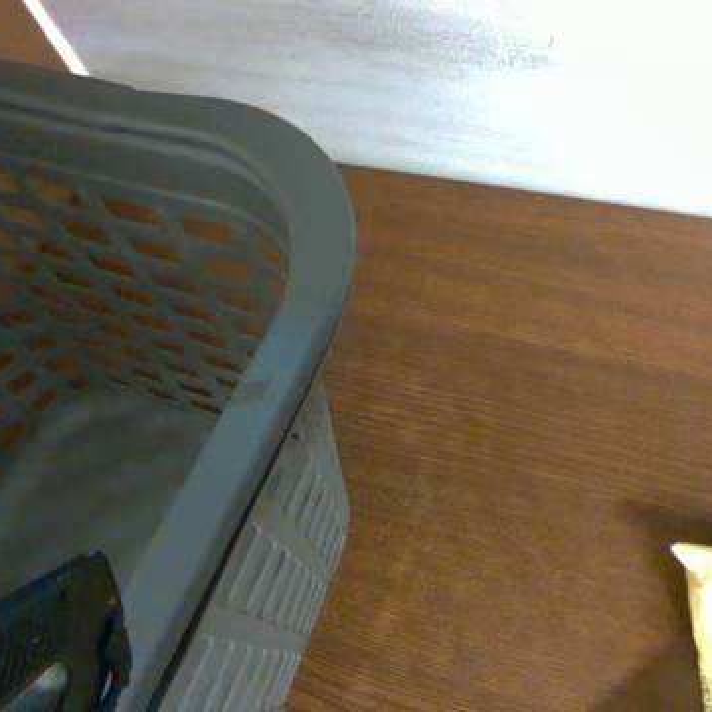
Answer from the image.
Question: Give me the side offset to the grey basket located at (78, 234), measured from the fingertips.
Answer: left: 16.4 centimeters

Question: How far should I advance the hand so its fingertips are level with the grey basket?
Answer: 21.5 centimeters

